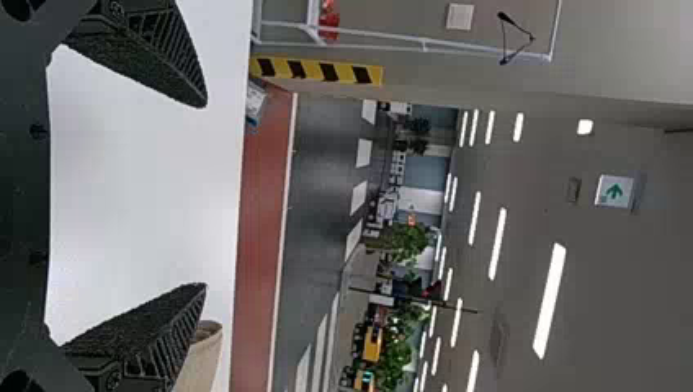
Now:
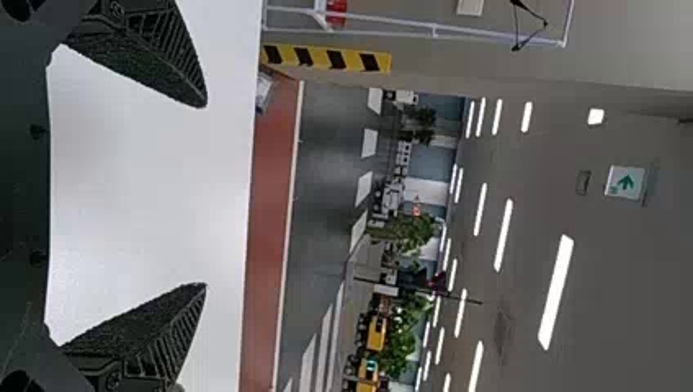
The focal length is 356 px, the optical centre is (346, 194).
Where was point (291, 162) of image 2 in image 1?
[285, 173]
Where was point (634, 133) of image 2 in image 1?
[622, 142]
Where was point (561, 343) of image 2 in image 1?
[557, 350]
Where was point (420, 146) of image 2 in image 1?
[415, 155]
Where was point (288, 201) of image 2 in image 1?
[282, 212]
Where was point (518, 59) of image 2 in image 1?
[507, 72]
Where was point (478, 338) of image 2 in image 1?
[473, 348]
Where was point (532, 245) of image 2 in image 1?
[525, 254]
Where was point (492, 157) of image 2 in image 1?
[486, 166]
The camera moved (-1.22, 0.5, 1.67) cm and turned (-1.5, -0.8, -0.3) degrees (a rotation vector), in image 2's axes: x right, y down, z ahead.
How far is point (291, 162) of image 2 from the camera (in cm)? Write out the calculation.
In image 1: (285, 173)
Lens distortion: small
Without the rotation = (285, 173) rotated by (1.5, 0.8, 0.3) degrees = (290, 163)
Parallax in x = 290 - 291 = -1 px, too small to triangulate
Depth by eye ≈ 309.1 cm
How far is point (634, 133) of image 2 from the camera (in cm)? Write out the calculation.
In image 1: (622, 142)
Lens distortion: small
Without the rotation = (622, 142) rotated by (1.5, 0.8, 0.3) degrees = (632, 133)
Parallax in x = 632 - 634 = -2 px, too small to triangulate
Depth by eye ≈ 280.9 cm
